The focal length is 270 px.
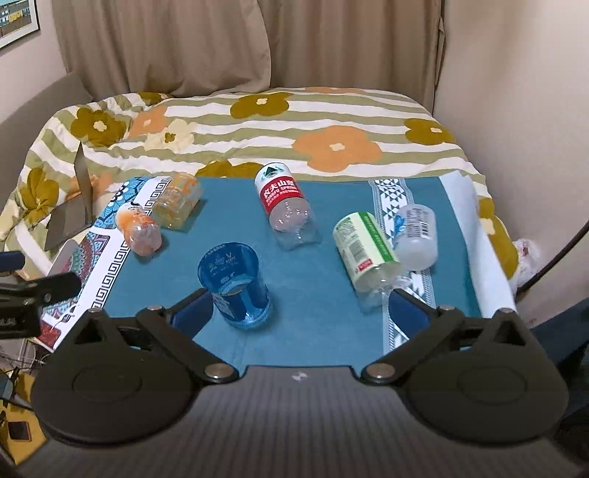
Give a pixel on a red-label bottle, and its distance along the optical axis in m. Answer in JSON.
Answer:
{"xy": [285, 211], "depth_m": 0.358}

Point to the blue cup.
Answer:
(236, 283)

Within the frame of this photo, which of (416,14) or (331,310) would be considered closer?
(331,310)

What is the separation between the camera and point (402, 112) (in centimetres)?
105.6

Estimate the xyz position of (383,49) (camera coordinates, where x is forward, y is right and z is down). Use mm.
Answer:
(1161, 442, -932)

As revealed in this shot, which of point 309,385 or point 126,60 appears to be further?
point 126,60

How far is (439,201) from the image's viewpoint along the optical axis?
43.6cm

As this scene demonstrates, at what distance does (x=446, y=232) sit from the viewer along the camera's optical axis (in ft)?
1.274

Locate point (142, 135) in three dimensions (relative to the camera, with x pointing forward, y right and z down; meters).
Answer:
(1.052, -0.709, -0.423)

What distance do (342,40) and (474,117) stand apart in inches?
29.63

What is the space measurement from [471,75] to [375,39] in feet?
1.768

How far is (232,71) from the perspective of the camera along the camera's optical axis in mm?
1240

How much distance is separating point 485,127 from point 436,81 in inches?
19.32

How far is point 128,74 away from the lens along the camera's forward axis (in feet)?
3.948

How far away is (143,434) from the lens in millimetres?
33

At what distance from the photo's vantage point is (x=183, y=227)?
0.418 m

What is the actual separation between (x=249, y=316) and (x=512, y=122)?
3.214 feet

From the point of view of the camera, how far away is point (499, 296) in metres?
0.255

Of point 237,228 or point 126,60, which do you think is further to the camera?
point 126,60
